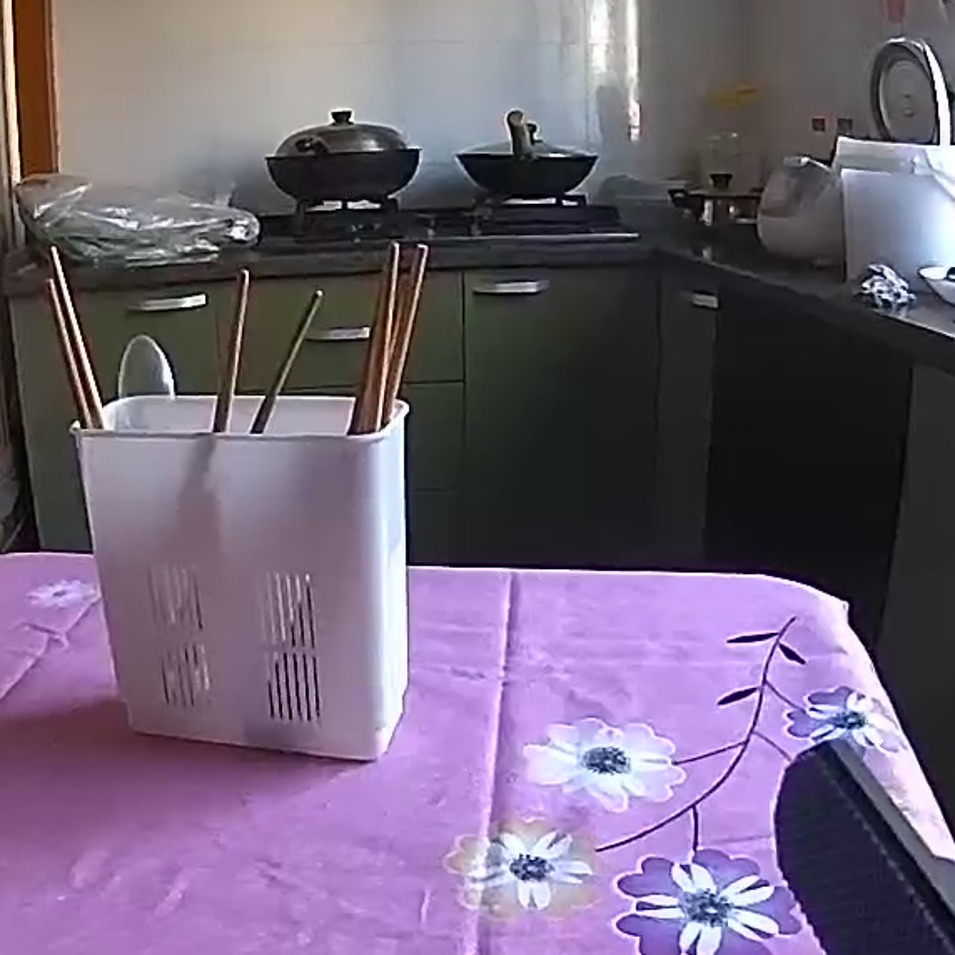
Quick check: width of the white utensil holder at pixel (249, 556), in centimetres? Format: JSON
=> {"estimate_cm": 14.3}
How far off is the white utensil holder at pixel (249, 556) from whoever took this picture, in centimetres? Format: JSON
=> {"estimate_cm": 44.5}
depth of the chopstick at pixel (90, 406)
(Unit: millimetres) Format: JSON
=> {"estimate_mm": 475}
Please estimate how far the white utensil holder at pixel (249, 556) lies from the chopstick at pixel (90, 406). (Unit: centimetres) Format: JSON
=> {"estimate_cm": 10.8}
